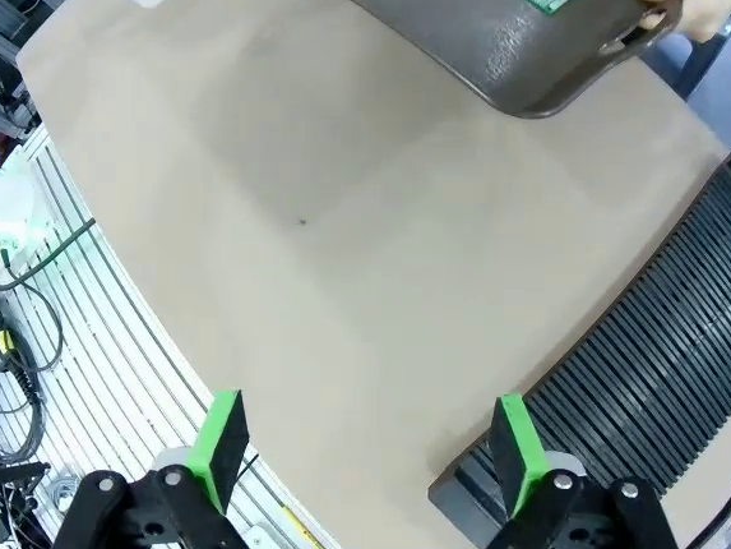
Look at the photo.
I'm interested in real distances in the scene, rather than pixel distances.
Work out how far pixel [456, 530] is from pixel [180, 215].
approximately 0.431 m
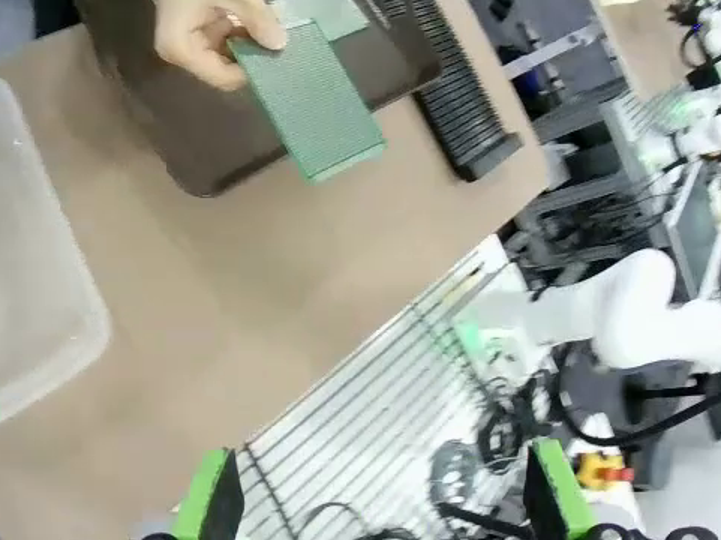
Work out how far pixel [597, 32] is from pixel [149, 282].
approximately 1.721 m
